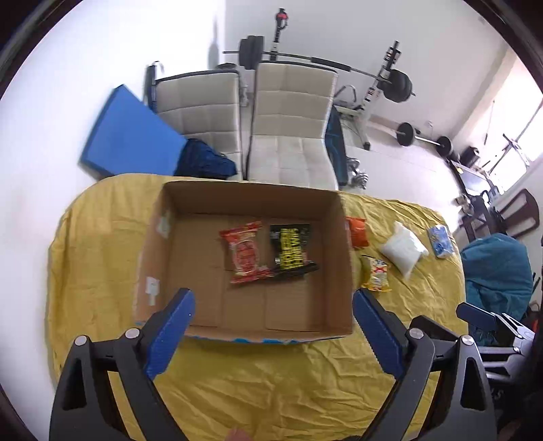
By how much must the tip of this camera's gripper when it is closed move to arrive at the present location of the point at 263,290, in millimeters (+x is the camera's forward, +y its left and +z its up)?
(260, 18, -84)

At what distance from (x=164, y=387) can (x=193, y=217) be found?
1.191 ft

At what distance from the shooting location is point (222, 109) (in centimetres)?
77.5

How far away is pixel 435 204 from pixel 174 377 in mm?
2198

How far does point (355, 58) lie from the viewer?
1229 millimetres

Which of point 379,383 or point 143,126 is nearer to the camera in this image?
point 379,383

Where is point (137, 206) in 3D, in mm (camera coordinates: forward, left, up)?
(455, 347, 57)

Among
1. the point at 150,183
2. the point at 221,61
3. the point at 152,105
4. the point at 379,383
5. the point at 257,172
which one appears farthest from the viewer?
the point at 221,61

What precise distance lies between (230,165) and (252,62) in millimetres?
931

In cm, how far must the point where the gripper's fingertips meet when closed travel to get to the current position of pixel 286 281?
28.2

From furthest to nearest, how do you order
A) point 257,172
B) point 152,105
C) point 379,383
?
point 257,172 > point 152,105 > point 379,383

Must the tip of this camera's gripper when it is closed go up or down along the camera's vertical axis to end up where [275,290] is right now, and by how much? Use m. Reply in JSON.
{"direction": "down", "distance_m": 0.084}

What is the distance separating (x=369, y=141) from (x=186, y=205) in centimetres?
190.1

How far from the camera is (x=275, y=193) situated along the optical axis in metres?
0.396

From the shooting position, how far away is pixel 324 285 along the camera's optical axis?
1.308 feet

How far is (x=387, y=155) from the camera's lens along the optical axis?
169.5cm

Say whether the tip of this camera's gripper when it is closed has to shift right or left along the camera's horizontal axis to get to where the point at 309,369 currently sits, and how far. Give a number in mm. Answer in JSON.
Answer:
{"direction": "right", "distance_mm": 66}

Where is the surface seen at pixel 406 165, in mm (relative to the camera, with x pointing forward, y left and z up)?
(1695, -1328, 634)

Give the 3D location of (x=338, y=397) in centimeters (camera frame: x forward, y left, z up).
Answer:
(28.5, -12.5, -32.0)

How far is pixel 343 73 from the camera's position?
1.387m

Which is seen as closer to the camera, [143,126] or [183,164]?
[143,126]

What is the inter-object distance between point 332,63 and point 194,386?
6.272 feet

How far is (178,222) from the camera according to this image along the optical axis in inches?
16.69

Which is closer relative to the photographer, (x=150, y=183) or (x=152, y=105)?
(x=150, y=183)

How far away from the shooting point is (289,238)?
421 millimetres

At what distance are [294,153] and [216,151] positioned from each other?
0.390 metres

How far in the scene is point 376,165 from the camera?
5.272ft
